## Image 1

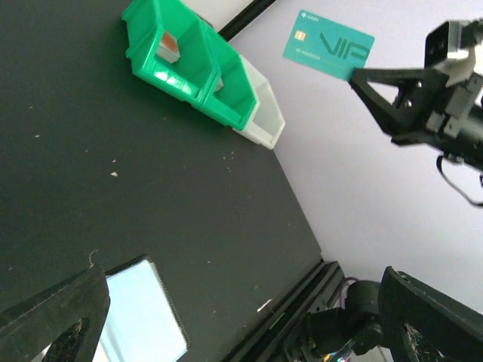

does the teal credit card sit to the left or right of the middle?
right
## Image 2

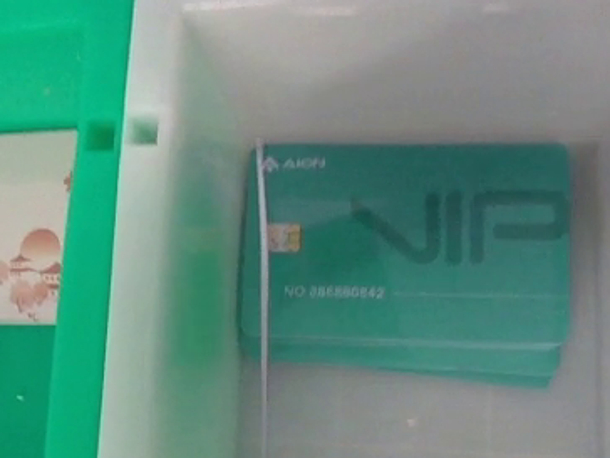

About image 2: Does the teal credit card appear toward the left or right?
right
